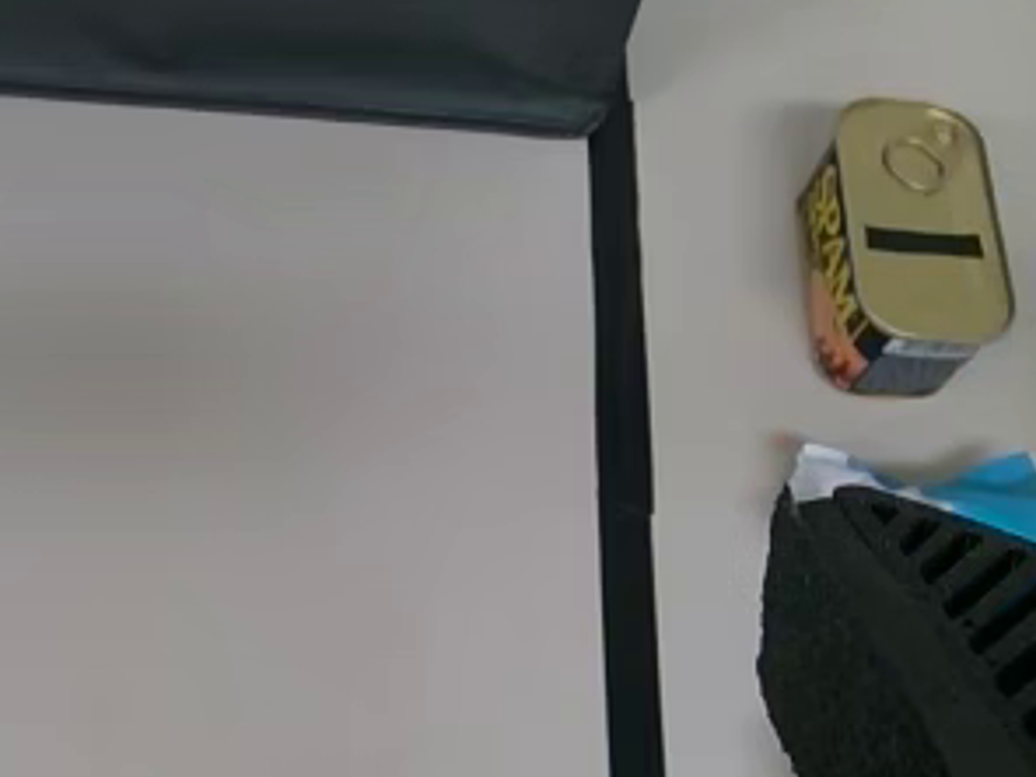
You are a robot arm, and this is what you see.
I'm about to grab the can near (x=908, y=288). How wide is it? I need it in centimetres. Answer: 6.4 centimetres
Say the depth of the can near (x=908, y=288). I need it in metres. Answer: 0.464 metres
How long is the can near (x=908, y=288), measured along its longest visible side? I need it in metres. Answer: 0.106 metres
